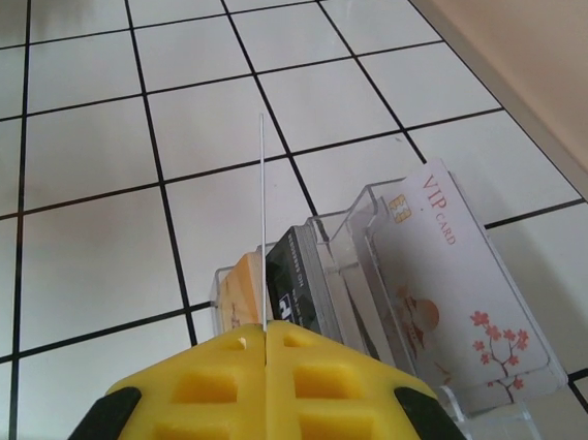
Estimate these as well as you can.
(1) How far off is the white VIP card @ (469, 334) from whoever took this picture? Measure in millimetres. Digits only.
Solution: 149
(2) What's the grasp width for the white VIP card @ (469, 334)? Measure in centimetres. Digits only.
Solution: 4.6
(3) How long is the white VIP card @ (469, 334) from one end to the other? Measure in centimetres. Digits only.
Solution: 8.4
